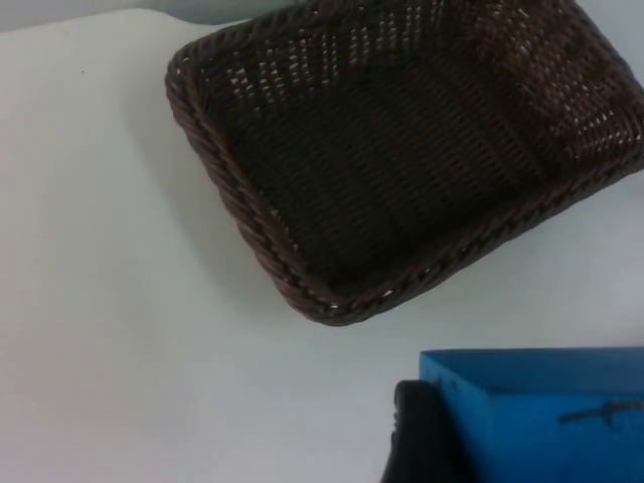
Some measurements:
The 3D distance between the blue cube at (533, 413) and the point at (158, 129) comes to 377 millimeters.
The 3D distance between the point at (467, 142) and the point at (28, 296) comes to 304 millimeters.
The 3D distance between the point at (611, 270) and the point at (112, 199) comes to 349 millimeters.
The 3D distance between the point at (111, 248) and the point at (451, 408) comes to 320 millimeters.
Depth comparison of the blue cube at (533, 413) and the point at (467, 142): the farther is the point at (467, 142).
